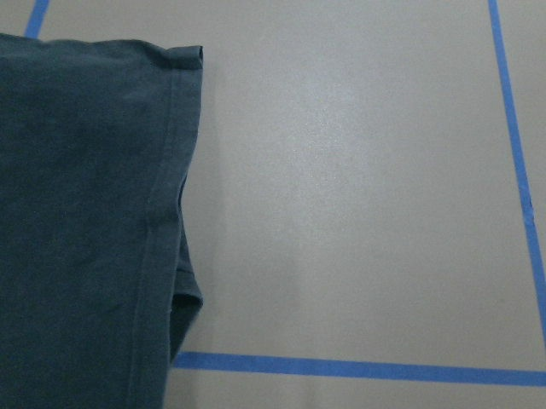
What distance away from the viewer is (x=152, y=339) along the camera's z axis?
0.235 meters

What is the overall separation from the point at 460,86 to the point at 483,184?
95 mm

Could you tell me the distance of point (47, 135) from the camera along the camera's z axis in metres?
0.271

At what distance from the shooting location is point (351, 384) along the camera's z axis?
249mm

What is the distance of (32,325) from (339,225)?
0.203 metres

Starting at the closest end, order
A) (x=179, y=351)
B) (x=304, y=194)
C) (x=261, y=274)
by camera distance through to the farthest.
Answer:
(x=179, y=351) → (x=261, y=274) → (x=304, y=194)

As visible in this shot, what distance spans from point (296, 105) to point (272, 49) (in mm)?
56

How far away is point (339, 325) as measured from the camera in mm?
261

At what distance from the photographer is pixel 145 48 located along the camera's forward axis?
0.308 meters

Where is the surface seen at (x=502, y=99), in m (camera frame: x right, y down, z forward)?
(0.206, -0.094, 0.354)

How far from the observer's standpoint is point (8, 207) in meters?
0.249

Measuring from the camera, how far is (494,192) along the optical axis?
1.041ft

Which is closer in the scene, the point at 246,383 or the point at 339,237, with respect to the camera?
the point at 246,383

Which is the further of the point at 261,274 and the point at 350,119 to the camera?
the point at 350,119

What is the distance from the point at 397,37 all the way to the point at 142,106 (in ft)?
0.769

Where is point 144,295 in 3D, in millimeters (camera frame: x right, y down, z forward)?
(-80, 57, 243)

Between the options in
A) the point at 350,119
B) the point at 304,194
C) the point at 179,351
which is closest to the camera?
the point at 179,351

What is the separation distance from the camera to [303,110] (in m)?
0.315

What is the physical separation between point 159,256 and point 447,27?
334 mm

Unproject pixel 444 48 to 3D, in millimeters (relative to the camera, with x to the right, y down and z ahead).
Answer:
(158, -144, 364)

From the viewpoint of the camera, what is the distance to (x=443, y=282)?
0.283m

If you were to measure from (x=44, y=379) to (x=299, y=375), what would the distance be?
0.480ft

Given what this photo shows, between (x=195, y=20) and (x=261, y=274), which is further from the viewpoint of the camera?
(x=195, y=20)
